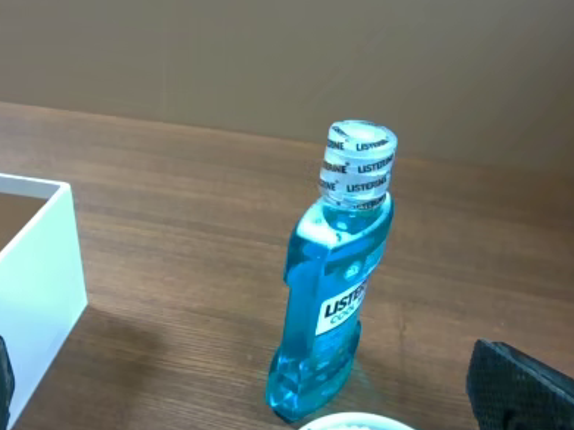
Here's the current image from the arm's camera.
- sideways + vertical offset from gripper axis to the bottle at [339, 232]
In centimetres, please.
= right: 3.9 and down: 3.9
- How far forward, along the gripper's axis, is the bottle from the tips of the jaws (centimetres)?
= 11.8
